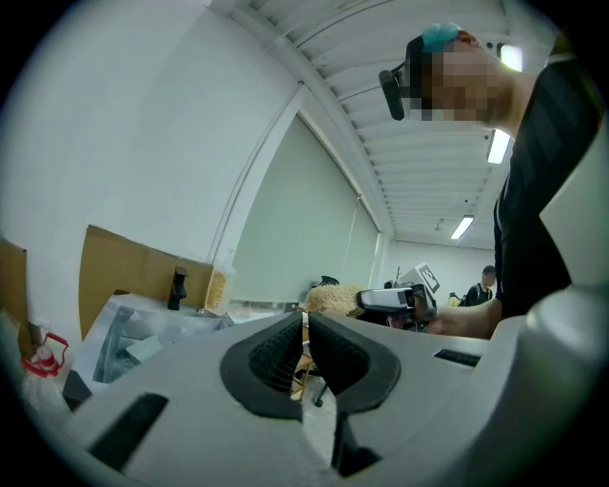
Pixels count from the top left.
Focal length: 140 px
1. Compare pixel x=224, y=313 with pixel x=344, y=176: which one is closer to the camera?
pixel x=224, y=313
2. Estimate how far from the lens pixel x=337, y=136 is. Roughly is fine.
roughly 1.7 metres
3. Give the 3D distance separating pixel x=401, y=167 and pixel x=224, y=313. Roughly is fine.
roughly 3.1 metres
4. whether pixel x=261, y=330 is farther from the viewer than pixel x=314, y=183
no
